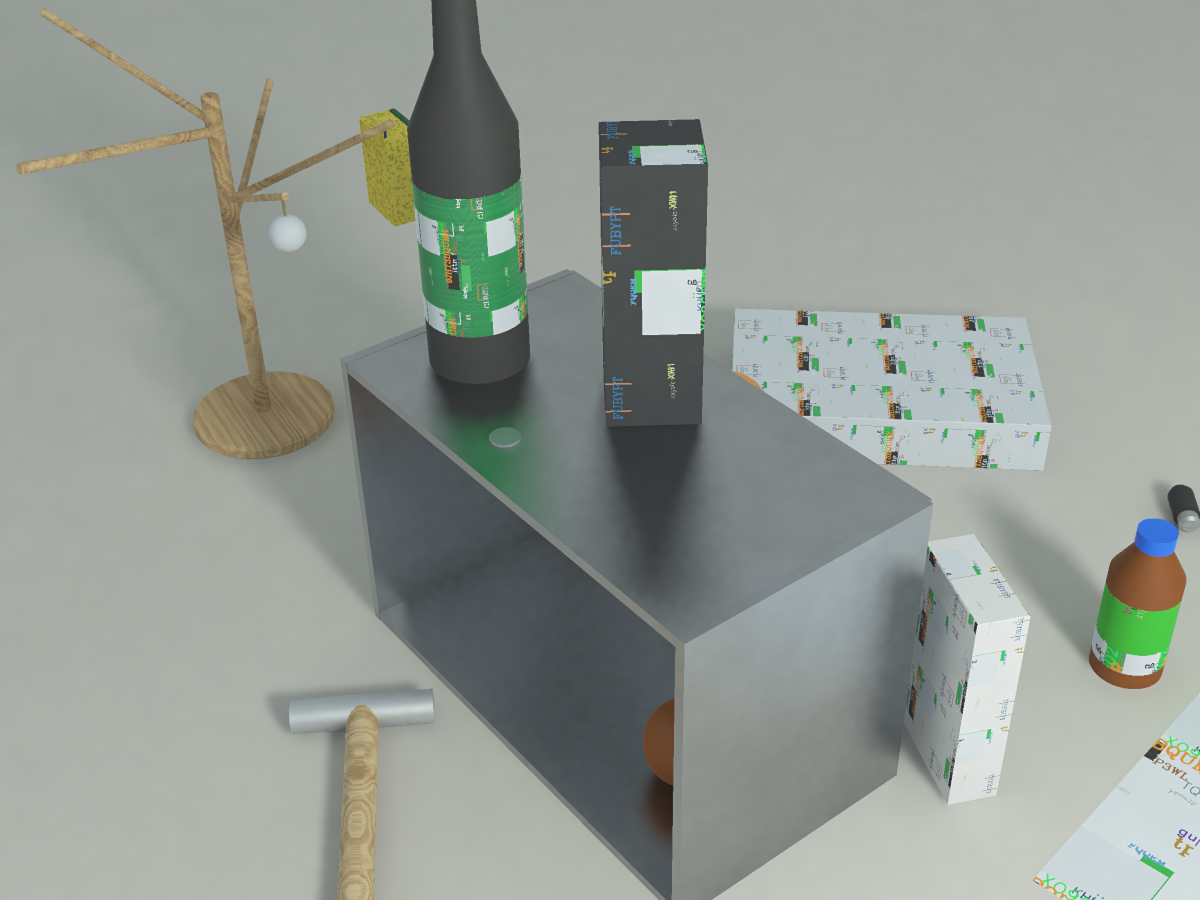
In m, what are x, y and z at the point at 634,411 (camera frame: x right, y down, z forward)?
(0.024, -0.027, 1.105)

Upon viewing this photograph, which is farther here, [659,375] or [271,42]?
[271,42]

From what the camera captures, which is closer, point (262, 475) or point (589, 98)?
point (262, 475)

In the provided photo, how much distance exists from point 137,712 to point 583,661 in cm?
35.6

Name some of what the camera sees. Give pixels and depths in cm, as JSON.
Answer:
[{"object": "coin", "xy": [504, 437], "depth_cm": 110.1}, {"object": "box", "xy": [904, 383], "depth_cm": 151.8}]

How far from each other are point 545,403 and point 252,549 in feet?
1.336

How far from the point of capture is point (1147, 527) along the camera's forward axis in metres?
1.201

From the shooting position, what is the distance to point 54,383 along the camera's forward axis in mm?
1639

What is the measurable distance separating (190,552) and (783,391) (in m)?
0.568

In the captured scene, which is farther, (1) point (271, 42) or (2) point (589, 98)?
(1) point (271, 42)

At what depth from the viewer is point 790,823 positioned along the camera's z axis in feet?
3.669

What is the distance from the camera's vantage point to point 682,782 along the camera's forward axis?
3.288ft

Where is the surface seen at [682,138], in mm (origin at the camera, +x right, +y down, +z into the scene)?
(53, -202, 1026)

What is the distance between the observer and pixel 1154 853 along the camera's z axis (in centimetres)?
112.4

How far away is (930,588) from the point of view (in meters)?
1.132

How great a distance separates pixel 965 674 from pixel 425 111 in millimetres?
530

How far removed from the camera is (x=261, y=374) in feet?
5.055

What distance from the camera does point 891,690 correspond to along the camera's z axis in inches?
44.09
